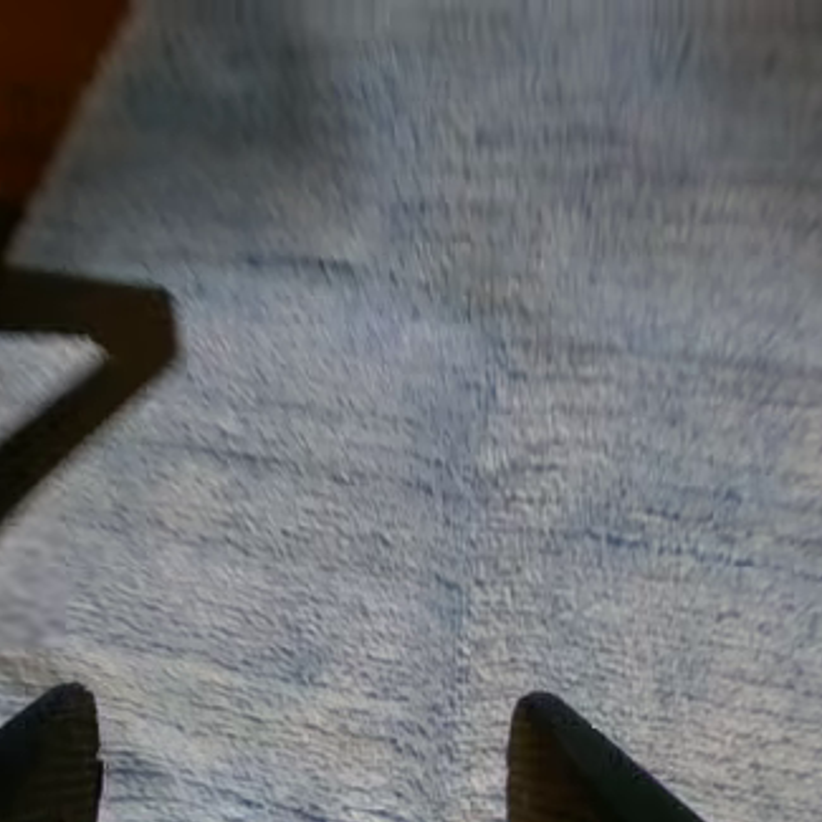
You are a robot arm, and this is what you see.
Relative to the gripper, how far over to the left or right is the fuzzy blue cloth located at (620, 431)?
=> 7.2 cm right
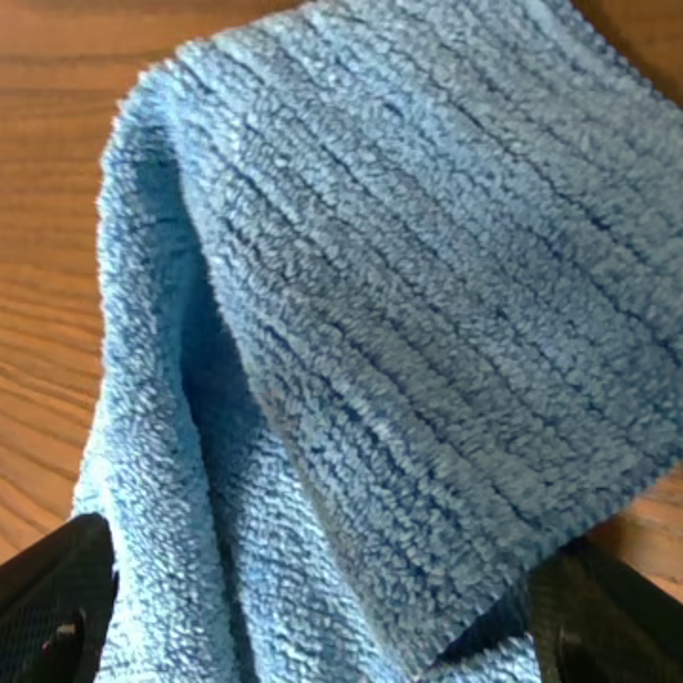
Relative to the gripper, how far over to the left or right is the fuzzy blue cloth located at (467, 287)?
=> 2.6 cm right
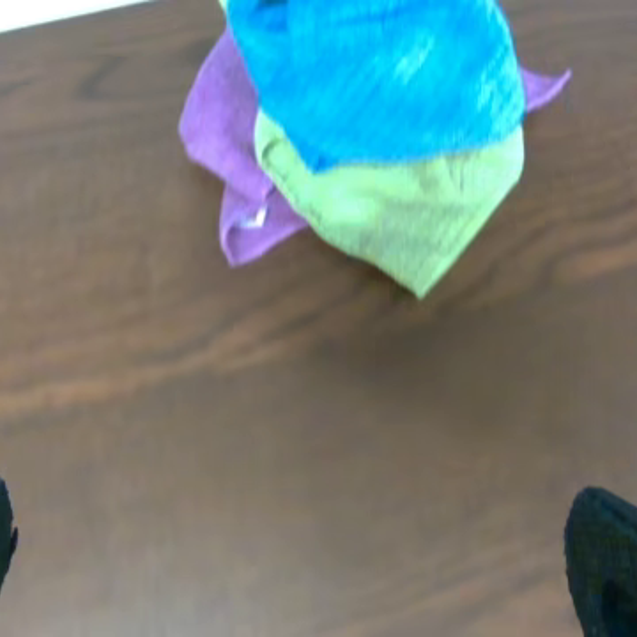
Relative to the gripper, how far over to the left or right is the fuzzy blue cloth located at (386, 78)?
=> 5.4 cm right
